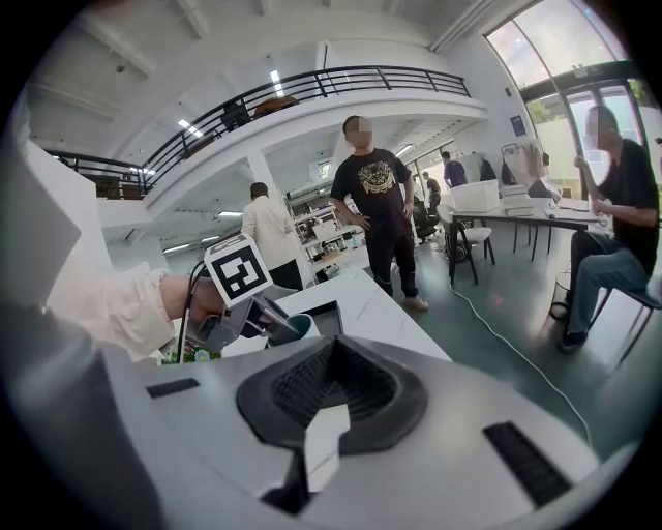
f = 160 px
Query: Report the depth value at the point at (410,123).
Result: 2740 mm
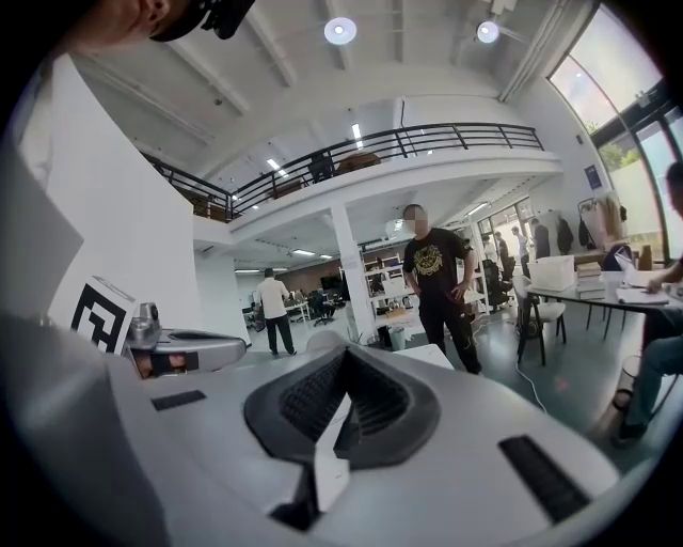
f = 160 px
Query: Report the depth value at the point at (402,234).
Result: 2523 mm
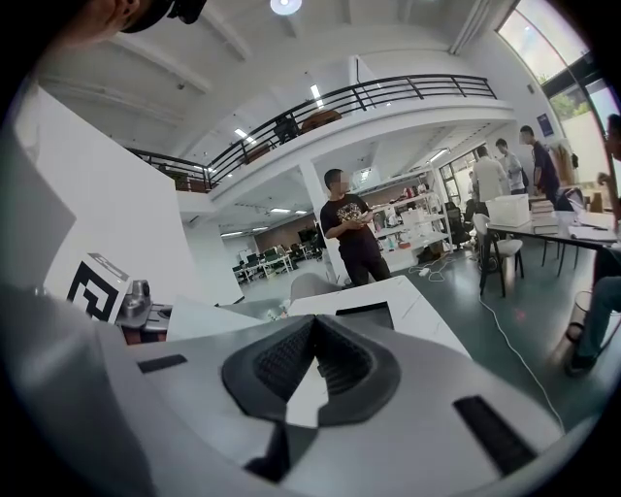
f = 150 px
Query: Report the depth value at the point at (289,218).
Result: 5877 mm
